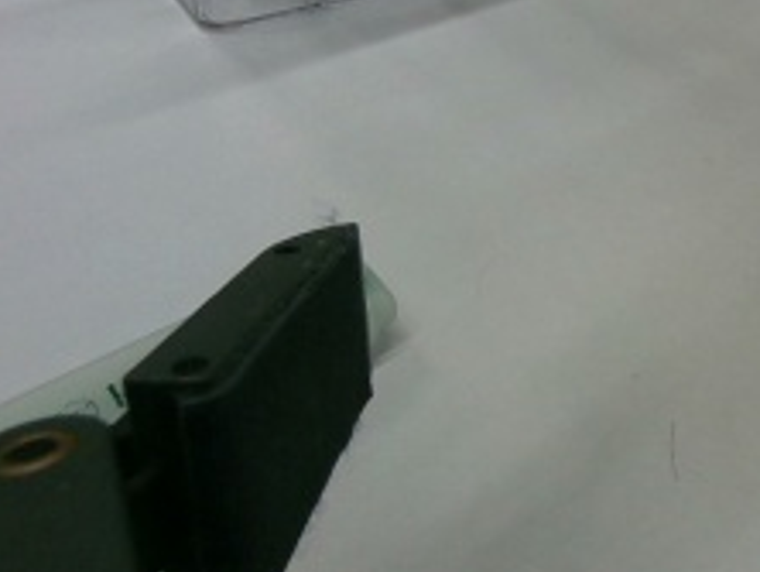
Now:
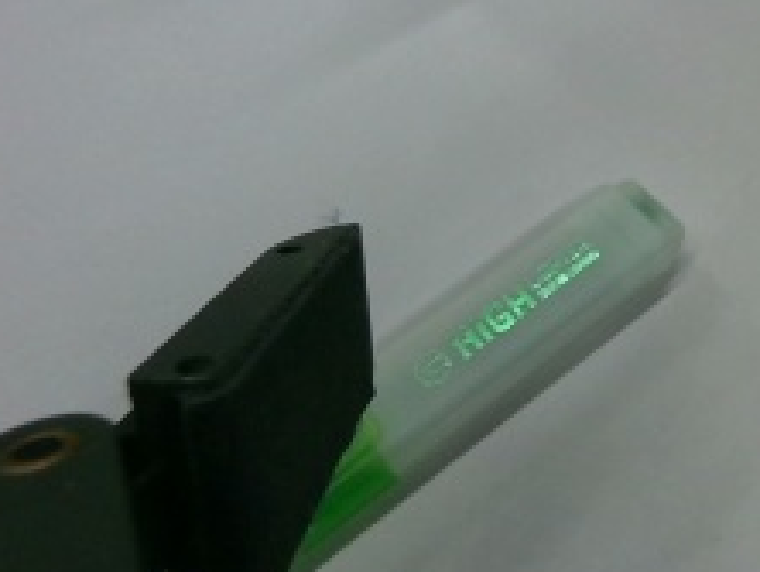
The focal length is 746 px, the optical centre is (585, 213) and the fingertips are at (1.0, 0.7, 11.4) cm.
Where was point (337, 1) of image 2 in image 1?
[114, 70]
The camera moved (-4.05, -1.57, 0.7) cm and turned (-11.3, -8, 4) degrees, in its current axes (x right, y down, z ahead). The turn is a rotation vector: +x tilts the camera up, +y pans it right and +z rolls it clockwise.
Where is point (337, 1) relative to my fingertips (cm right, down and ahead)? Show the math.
In image 1: (114, 70)
Lens distortion: small
With the camera's turn undone = (114, 70) rotated by (11.3, 8, -4) degrees = (215, -43)
Shift in x = 215 - 337 = -122 px
Pixels from centre = 215 - 585 = -370 px
Depth = (focal length * move right - pixels from centre * move ahead) / shift = (746 * (-4.05) - (-370) * 0.7) / (-122) = (-3021.3 - (-259)) / (-122) = -2762.3 / (-122) = 22.6 cm
Right of the camera = (x - centre x) * depth / focal length = (337 - 585) * 22.6 / 746 = -7.5 cm
Down from the camera = (y - centre y) * depth / focal length = (1 - 213) * 22.6 / 746 = -6.4 cm
Offset = (right, down, depth) - fingertips = (-7.5, -6.4, 22.6) - (1.0, 0.7, 11.4) = (-8.5, -7.1, 11.2) cm
Is that point where the fingertips would close? no
